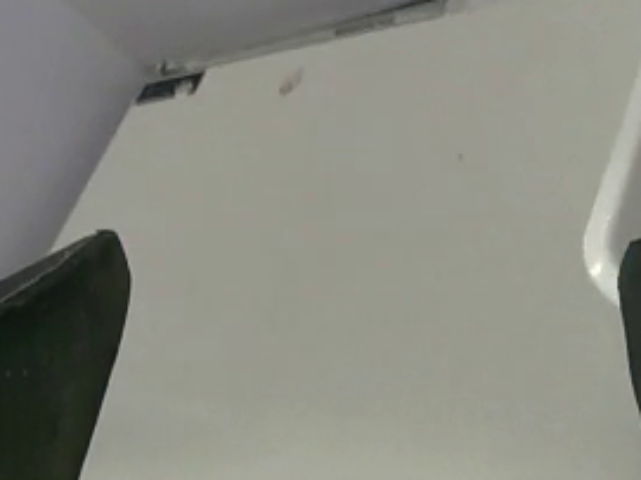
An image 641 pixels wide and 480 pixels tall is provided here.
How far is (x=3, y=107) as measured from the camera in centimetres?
103.2

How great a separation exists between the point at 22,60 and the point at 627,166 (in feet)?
2.68

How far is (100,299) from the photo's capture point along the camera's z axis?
0.459 ft

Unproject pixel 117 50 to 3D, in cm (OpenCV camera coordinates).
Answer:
(-24.6, -23.2, 113.9)

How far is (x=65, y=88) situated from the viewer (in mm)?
1087

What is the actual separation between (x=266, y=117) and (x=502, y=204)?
0.33 meters

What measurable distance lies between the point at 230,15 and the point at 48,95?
230 mm

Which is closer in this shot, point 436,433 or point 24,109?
point 436,433

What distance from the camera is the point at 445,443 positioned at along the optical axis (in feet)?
1.92

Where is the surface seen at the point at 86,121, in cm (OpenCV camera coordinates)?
(-27.2, -14.0, 110.8)

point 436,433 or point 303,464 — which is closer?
point 436,433

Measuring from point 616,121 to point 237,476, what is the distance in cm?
36.7

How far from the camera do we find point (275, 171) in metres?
0.86

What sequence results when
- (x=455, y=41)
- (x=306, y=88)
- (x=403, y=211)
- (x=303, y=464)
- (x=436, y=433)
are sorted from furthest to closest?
(x=306, y=88), (x=455, y=41), (x=403, y=211), (x=303, y=464), (x=436, y=433)

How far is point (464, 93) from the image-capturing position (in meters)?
0.76

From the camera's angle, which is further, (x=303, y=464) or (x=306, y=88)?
(x=306, y=88)

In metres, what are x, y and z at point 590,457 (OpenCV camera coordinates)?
(0.151, 0.121, 0.518)

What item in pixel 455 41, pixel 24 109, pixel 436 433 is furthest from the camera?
pixel 24 109

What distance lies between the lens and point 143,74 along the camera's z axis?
1.17 m

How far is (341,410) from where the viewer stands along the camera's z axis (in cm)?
65.2

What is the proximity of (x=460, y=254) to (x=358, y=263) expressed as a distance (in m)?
0.09

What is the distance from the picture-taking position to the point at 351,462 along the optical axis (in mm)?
623

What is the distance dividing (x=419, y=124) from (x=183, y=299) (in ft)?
0.85
